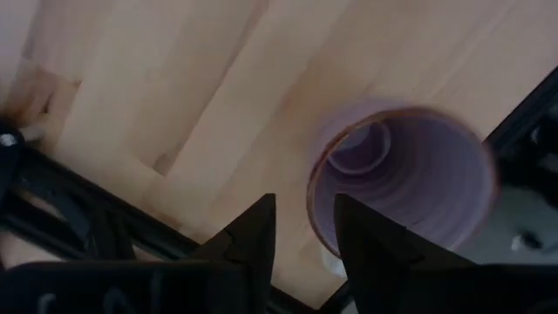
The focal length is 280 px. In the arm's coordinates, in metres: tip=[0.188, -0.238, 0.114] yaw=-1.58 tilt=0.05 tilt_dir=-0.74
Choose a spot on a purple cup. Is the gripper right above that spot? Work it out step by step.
Purple cup: pixel (399, 157)
Spot straight below the gripper: (288, 133)
Gap right in the picture ~ 0.088 m
Gap up in the picture ~ -0.016 m
Picture right, in the arm's axes = (cos(yaw), sin(yaw)) = (cos(-1.58), sin(-1.58)) = (-0.009, -1.000)
Picture up, in the arm's axes = (-sin(yaw), cos(yaw)) = (1.000, -0.009)
Move = gap right * picture right + gap up * picture up = 0.088 * (-0.009, -1.000) + (-0.016) * (1.000, -0.009) = (-0.017, -0.088) m
Goal = tip + move = (0.188, -0.238) + (-0.017, -0.088) = (0.171, -0.326) m
Distance to move = sqrt((-0.017)**2 + (-0.088)**2) = 0.090 m
Lined up (within 0.02 m)? 0.090 >= 0.02, so no
